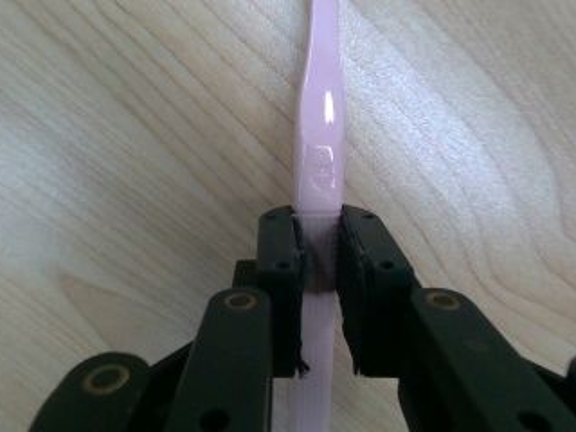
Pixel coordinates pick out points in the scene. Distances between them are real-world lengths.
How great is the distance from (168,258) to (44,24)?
75 mm

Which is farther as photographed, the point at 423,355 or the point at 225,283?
the point at 225,283

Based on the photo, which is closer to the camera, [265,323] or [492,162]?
[265,323]

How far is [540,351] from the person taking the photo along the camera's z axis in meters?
0.13

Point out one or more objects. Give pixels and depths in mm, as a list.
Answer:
- pink toothbrush (324, 135): 89 mm

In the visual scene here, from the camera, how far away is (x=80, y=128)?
114mm

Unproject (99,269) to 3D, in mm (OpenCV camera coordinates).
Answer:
(-60, 17, 124)

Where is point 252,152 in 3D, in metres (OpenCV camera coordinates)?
(-0.010, -0.019, 0.116)

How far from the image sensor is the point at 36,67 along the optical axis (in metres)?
0.11

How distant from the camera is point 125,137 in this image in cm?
11.5

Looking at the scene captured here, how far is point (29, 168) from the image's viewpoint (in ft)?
0.38

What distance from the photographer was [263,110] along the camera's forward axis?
0.11m

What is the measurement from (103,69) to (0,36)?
0.03m

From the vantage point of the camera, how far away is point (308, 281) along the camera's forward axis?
9.6cm

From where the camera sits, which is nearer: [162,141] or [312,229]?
[312,229]

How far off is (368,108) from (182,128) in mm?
54

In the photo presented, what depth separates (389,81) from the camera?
112 mm

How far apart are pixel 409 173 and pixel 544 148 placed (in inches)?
1.58
